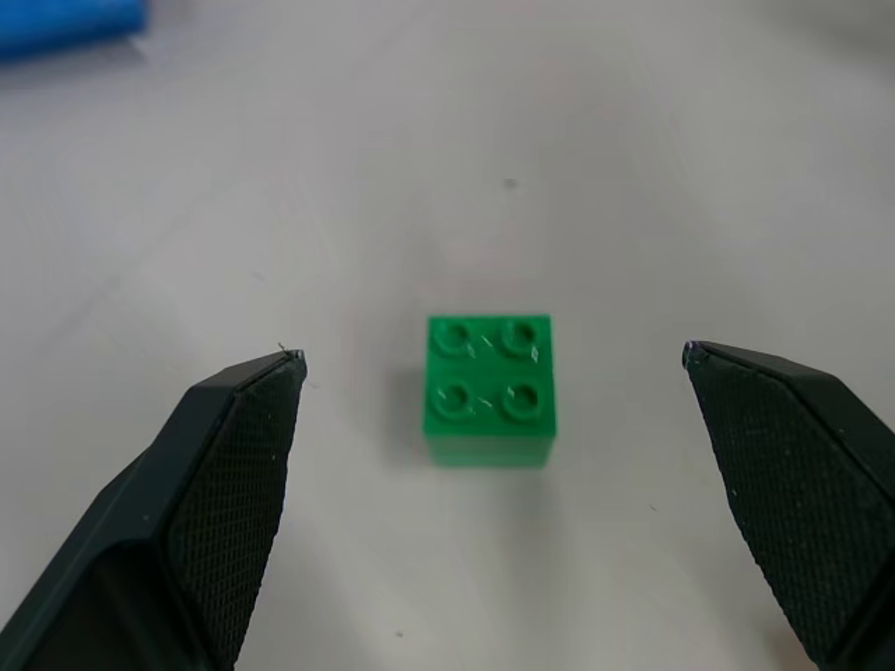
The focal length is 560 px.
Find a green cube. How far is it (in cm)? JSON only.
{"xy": [488, 390], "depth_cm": 13.2}
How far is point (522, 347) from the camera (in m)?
0.14
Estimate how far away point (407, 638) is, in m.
0.14
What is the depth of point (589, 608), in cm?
13.6
